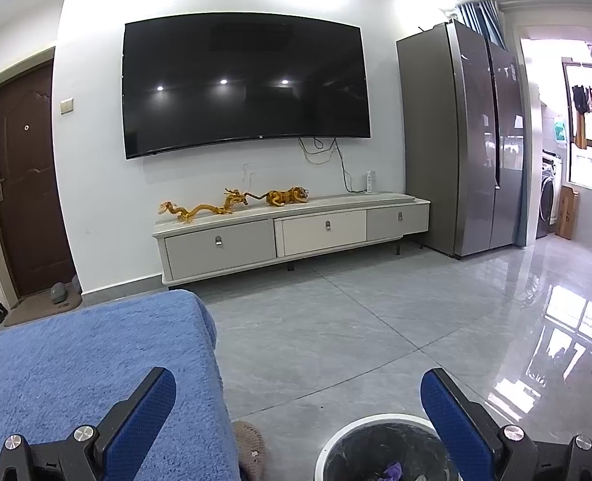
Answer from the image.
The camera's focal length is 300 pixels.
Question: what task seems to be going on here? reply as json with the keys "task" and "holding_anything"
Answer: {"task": "unclear, the open gripper is near a bin and may be about to tidy up", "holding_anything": false}

Question: Estimate the true distance between the grey fridge at 466,141 and the grey trash bin at 337,461.
Answer: 6.3 feet

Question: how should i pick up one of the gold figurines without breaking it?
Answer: gently, by its thick body

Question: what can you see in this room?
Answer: a tv, a low cabinet with gold figurines, a fridge, a door, a washing machine, slippers, a bin and something covered in blue fabric.

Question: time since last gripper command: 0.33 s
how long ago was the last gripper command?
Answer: 0.33 s

Question: How far away from the viewer does the grey fridge at 466,141 sit?
Answer: 5.3 feet

